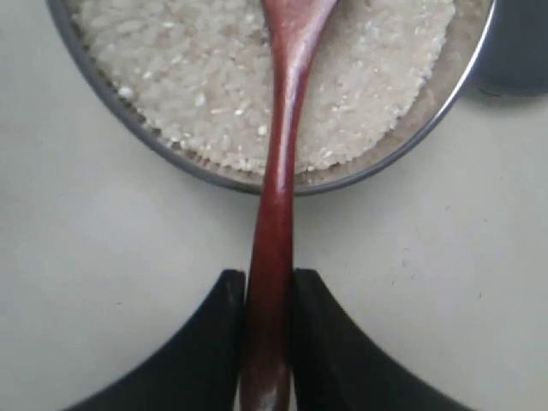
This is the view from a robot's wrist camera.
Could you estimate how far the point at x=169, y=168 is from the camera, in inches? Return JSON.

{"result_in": 7.1}

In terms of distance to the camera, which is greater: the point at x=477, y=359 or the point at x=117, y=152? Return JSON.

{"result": "point at x=477, y=359"}

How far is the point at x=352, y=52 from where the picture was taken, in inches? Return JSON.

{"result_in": 5.6}

